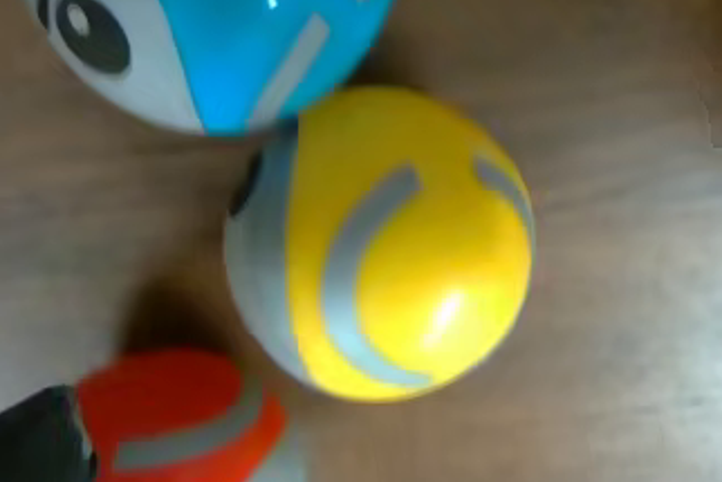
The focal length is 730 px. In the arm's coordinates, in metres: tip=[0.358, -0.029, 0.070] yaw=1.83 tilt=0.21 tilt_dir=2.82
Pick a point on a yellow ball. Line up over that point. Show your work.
Yellow ball: pixel (380, 223)
Where the gripper would land: (419, 319)
Error right in the image ~ -0.006 m
Error up in the image ~ 0.016 m
Image right, in the arm's axes = (cos(yaw), sin(yaw)) = (cos(1.83), sin(1.83)) = (-0.256, 0.967)
Image up, in the arm's axes = (-sin(yaw), cos(yaw)) = (-0.967, -0.256)
Move = error right * image right + error up * image up = -0.006 * (-0.256, 0.967) + 0.016 * (-0.967, -0.256) = (-0.014, -0.010) m
New position = tip + move = (0.358, -0.029) + (-0.014, -0.010) = (0.344, -0.039) m
Distance to move = sqrt((-0.014)**2 + (-0.010)**2) = 0.017 m
Already lined up (within 0.02 m)? 0.017 < 0.02, so yes
